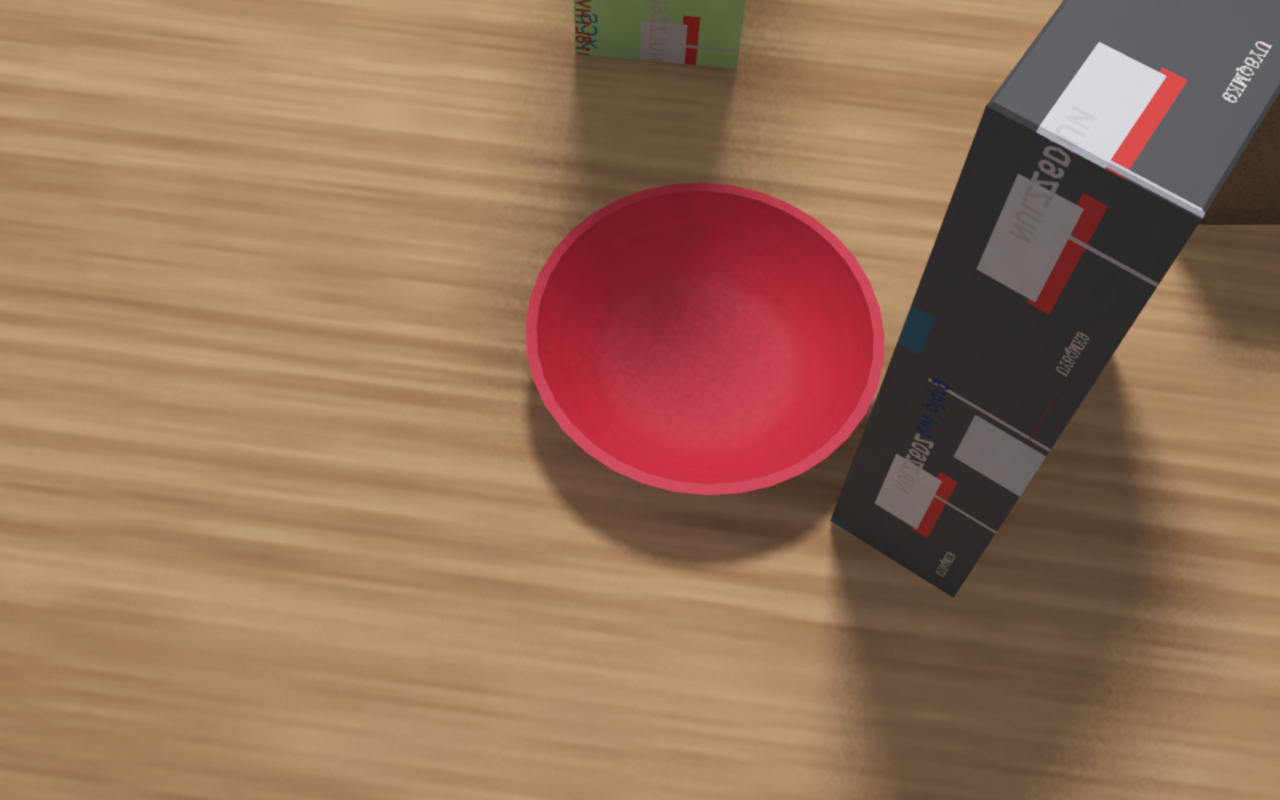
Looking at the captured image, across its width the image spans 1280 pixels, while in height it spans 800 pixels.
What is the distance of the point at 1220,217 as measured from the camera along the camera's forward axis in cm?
43.9

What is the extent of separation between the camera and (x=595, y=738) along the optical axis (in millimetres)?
365

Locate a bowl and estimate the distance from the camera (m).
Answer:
[704, 338], 0.414 m

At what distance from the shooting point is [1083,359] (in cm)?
27.2

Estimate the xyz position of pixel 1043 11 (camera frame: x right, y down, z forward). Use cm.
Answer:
(13.4, -12.9, 48.0)

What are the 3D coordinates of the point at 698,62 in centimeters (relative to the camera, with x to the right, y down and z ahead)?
(1.9, -10.8, 46.3)

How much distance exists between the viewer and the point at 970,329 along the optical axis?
0.29m

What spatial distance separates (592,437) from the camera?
0.38 meters

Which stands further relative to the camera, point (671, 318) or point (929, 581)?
point (671, 318)

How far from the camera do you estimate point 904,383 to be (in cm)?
31.6

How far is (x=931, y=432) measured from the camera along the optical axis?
1.067ft

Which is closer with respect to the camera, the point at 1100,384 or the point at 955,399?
the point at 955,399

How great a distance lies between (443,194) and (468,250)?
0.86 inches

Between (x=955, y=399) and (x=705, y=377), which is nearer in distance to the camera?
(x=955, y=399)

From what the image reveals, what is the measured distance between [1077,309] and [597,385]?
0.558 feet

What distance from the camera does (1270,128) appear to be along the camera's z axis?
40.0cm

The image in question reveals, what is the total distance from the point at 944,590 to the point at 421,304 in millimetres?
169

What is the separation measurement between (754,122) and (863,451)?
146mm
